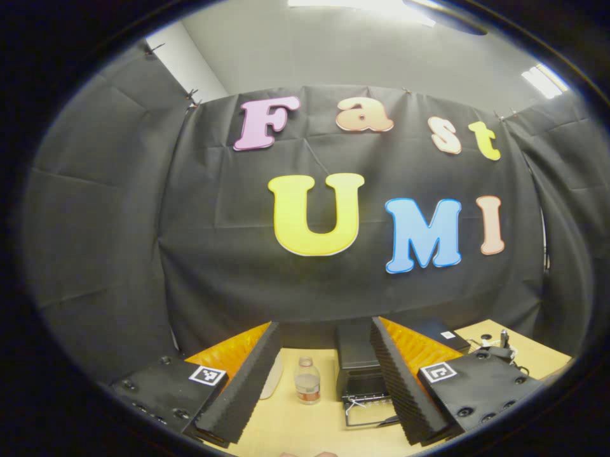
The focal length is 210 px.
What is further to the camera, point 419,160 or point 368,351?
point 419,160

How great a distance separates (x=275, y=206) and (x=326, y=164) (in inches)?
10.87

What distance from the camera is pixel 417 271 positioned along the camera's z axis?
2.252 ft

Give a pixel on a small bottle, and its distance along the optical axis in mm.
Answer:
(307, 381), 346 mm

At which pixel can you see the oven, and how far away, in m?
(358, 368), 0.345 m

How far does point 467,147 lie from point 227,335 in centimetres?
156.4

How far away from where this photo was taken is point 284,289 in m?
0.730

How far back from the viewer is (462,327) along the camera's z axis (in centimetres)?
64.3

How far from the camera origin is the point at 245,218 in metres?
0.766

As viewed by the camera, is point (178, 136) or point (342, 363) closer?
point (342, 363)

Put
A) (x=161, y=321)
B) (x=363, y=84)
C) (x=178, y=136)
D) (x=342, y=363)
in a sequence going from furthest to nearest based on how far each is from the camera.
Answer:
(x=363, y=84)
(x=178, y=136)
(x=161, y=321)
(x=342, y=363)

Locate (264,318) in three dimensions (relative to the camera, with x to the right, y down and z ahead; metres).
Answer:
(-0.169, 0.411, 0.732)

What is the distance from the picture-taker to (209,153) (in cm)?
81.7

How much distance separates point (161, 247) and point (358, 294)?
90.2 cm

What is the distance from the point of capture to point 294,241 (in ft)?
2.413

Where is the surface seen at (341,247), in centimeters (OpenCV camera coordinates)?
(13.0, 7.6, 71.5)

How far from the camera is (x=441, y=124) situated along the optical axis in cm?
73.0

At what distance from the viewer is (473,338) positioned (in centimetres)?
51.2

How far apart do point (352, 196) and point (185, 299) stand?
0.891 meters
